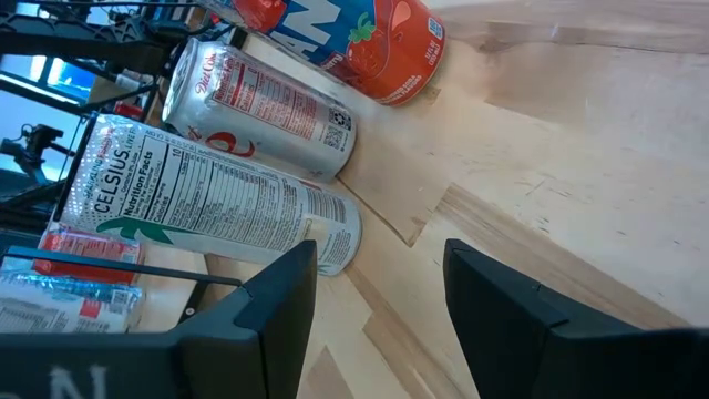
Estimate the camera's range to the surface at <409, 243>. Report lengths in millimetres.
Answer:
210
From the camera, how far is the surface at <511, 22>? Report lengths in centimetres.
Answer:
19.5
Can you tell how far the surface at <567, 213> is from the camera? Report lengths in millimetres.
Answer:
147
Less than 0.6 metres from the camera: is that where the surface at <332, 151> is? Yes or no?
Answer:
yes
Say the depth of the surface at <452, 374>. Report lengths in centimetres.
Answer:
16.8
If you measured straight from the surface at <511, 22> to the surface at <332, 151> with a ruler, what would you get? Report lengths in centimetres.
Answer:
13.5
